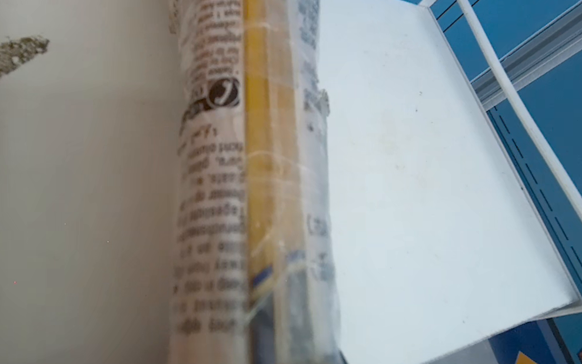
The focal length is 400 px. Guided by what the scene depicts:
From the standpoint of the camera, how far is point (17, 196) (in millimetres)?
105

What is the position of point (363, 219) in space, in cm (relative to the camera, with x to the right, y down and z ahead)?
(3.0, 1.4, 17.2)

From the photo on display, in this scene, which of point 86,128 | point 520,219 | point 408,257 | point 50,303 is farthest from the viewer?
point 520,219

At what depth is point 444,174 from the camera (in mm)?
217

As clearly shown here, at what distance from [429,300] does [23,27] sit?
7.14 inches

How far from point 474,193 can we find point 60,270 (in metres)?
0.201

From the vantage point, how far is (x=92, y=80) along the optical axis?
0.426 ft

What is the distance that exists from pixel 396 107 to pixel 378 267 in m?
0.092

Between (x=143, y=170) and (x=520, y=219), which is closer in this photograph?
(x=143, y=170)

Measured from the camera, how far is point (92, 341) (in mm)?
102

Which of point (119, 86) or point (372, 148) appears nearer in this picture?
point (119, 86)

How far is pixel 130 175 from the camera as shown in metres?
0.124

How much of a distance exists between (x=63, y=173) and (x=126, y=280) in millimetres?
35

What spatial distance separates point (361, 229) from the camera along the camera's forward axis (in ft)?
0.555

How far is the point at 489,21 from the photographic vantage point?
0.573 m

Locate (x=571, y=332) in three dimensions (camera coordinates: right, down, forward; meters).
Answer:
(0.423, 0.210, 0.666)

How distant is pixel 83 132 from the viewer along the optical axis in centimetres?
12.1
